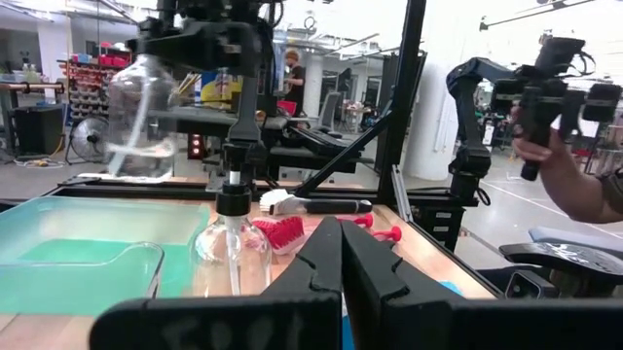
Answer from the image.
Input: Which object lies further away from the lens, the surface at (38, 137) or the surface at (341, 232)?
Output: The surface at (38, 137)
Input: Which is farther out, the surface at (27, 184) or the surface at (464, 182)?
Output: The surface at (27, 184)
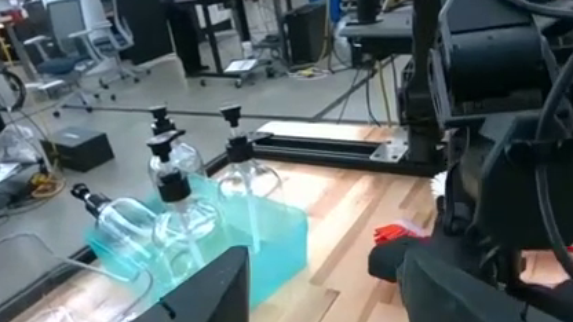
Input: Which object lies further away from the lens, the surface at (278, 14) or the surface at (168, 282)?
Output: The surface at (278, 14)
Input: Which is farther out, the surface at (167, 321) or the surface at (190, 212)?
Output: The surface at (190, 212)
